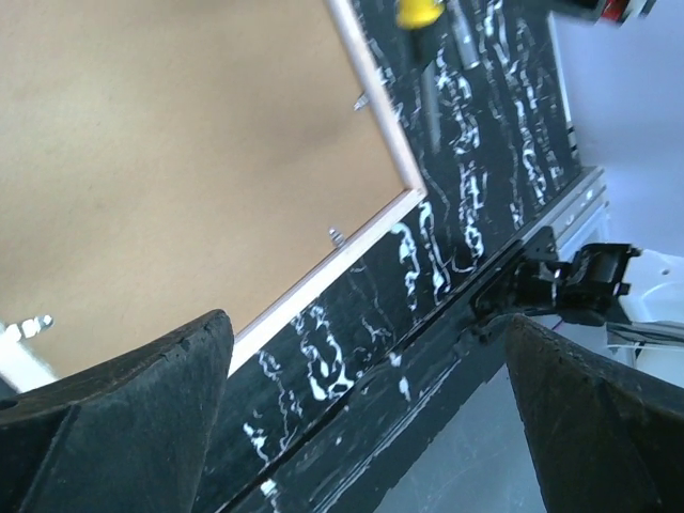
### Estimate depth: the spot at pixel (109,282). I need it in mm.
About 288 mm.

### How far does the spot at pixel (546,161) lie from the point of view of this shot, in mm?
About 625 mm.

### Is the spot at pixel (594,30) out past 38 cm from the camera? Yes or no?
Yes.

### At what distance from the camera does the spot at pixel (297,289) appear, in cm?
About 36.5 cm.

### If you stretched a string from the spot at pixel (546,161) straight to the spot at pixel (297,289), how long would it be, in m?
About 0.440 m.

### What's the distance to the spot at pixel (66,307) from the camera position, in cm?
About 27.5 cm.

